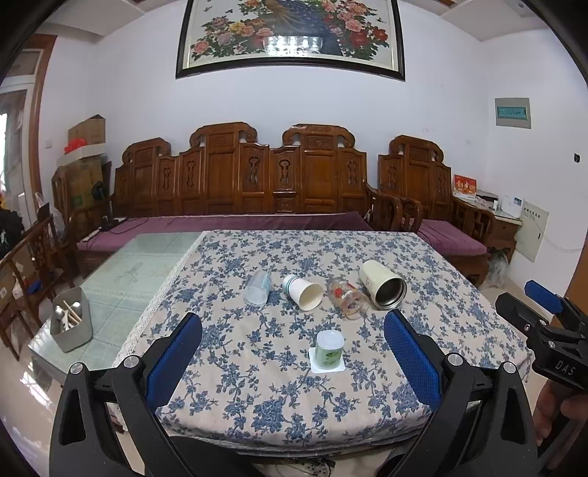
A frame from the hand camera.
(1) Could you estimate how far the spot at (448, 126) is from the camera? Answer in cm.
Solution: The spot at (448, 126) appears at a camera distance of 138.3 cm.
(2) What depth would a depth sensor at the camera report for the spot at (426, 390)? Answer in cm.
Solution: The image puts the spot at (426, 390) at a depth of 6.3 cm.
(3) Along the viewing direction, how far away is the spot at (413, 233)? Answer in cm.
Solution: The spot at (413, 233) has a depth from the camera of 98.7 cm.
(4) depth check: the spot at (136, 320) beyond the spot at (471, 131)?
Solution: no
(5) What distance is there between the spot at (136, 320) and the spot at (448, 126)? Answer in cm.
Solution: The distance of the spot at (136, 320) from the spot at (448, 126) is about 231.1 cm.
